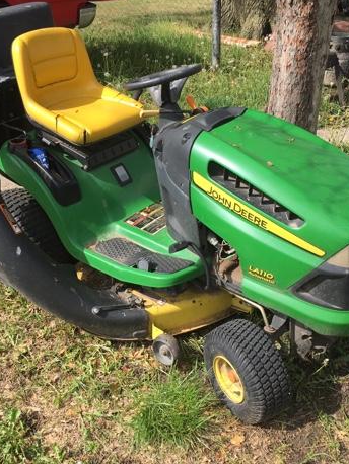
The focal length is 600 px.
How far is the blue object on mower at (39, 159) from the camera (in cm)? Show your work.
Edge pixels: (30, 147), (49, 169)
Physical size ≈ 12.9 cm
Size in the image = √((49 - 30)² + (169 - 147)²) = 29 px
Distance = focal length × physical size / size in the image = 600 × 12.9 / 29 = 266.9 cm
